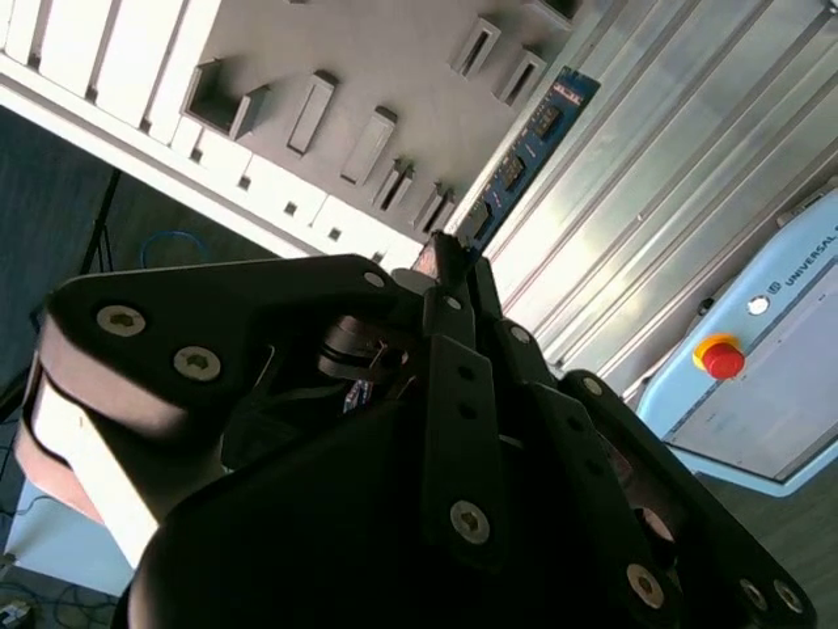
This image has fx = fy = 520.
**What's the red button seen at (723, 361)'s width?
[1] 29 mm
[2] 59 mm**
[1] 29 mm

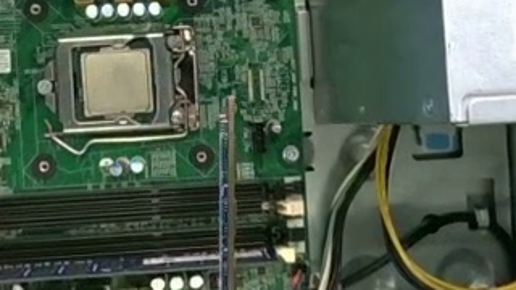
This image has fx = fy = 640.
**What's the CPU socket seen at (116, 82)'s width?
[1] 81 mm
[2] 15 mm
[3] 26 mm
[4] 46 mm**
[4] 46 mm

